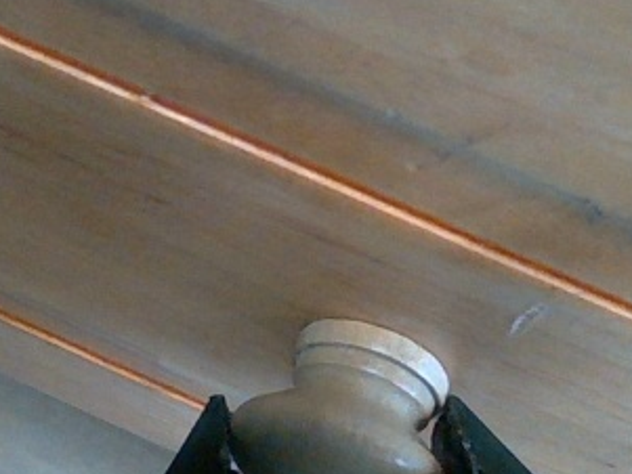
Input: Depth estimate for pixel column 481, row 78, please.
Output: 64 mm
Input: What is the depth value of pixel column 34, row 332?
Output: 141 mm
Input: Estimate depth: pixel column 515, row 173.
Output: 70 mm
